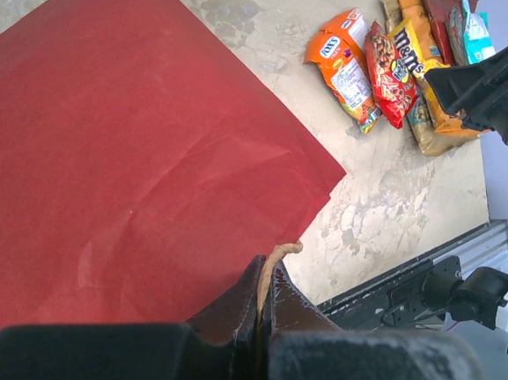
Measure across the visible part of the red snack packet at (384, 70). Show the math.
Physical span ≈ 12.8 cm
Edge pixels: (366, 36), (407, 112)
Span in pixels = √((407 − 366)² + (112 − 36)²) = 86 px
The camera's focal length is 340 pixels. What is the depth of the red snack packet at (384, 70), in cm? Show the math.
Distance from the camera = focal length × physical span ÷ span in pixels = 340 × 12.8 ÷ 86 = 50.6 cm
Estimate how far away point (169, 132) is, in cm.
21.1
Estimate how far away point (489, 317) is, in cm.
51.9
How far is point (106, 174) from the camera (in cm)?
20.0
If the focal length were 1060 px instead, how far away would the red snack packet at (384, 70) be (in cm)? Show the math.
Distance from the camera = focal length × physical span ÷ span in pixels = 1060 × 12.8 ÷ 86 = 157.8 cm
